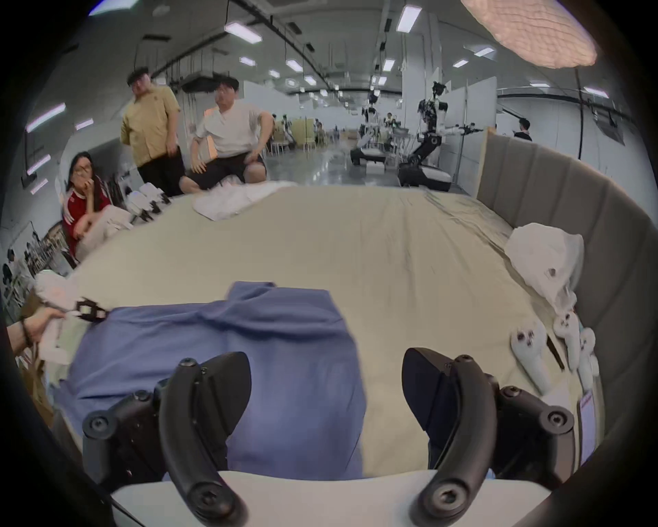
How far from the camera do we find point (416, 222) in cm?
53.2

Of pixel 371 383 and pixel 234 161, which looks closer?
pixel 371 383

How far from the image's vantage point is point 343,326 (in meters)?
0.26

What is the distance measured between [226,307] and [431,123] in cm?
265.8

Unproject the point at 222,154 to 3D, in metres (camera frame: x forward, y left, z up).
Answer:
(1.190, 0.816, 0.833)

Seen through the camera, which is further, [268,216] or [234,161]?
[234,161]

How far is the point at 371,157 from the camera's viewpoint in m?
3.30

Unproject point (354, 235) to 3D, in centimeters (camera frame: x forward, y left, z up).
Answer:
(47.5, -6.2, 7.0)

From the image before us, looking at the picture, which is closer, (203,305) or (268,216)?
(203,305)

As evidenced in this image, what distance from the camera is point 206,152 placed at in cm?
118.6

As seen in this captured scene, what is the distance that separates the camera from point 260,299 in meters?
0.28

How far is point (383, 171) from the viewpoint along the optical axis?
297.1cm

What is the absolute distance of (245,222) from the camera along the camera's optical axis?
1.837ft

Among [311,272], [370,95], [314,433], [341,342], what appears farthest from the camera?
[370,95]

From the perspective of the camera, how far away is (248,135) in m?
1.17

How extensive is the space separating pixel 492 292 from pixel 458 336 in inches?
6.26

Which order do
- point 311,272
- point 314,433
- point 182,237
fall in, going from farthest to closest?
point 182,237, point 311,272, point 314,433

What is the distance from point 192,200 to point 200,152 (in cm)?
73.9

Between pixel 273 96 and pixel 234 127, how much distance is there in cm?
621.9

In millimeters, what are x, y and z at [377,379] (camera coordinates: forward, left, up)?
(210, -59, -143)

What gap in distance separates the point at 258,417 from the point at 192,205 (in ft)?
3.11

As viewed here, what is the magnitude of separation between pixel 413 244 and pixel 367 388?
0.34 metres

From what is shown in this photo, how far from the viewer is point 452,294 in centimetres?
31.1
